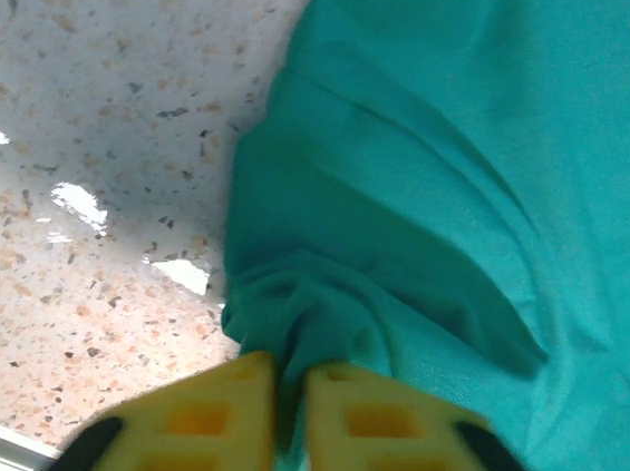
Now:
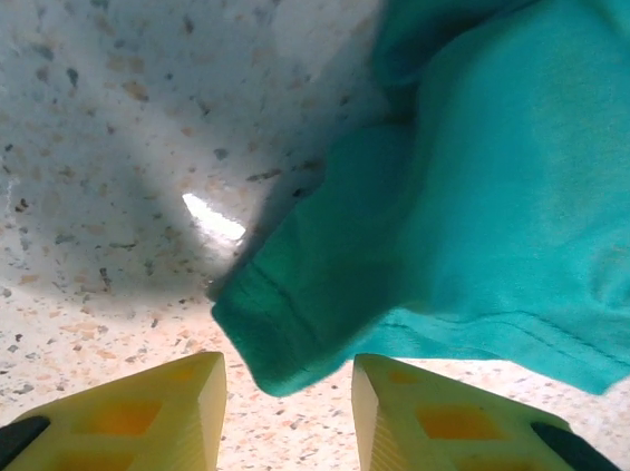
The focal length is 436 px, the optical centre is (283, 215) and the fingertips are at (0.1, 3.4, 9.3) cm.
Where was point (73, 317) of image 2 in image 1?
out of view
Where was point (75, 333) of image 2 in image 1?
out of view
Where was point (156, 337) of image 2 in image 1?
[72, 276]
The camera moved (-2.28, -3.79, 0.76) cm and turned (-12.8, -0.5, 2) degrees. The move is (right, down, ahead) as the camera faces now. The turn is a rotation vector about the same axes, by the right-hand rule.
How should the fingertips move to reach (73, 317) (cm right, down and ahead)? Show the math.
Same point in image 1: out of view, so can't triangulate
Depth ~ 9.8 cm
Right of the camera = (x - centre x) * depth / focal length = (73 - 283) * 9.8 / 436 = -4.7 cm
Down from the camera = (y - centre y) * depth / focal length = (317 - 215) * 9.8 / 436 = 2.3 cm
From the fingertips = (right, down, depth) - fingertips = (-4.7, 2.3, 9.8) - (0.1, 3.4, 9.3) = (-4.8, -1.1, 0.5) cm
Between the fingers? maybe
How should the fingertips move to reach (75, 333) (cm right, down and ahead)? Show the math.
Same point in image 1: out of view, so can't triangulate
Depth ~ 10.0 cm
Right of the camera = (x - centre x) * depth / focal length = (75 - 283) * 10.0 / 436 = -4.8 cm
Down from the camera = (y - centre y) * depth / focal length = (333 - 215) * 10.0 / 436 = 2.7 cm
From the fingertips = (right, down, depth) - fingertips = (-4.8, 2.7, 10.0) - (0.1, 3.4, 9.3) = (-4.9, -0.7, 0.7) cm
Between the fingers? maybe
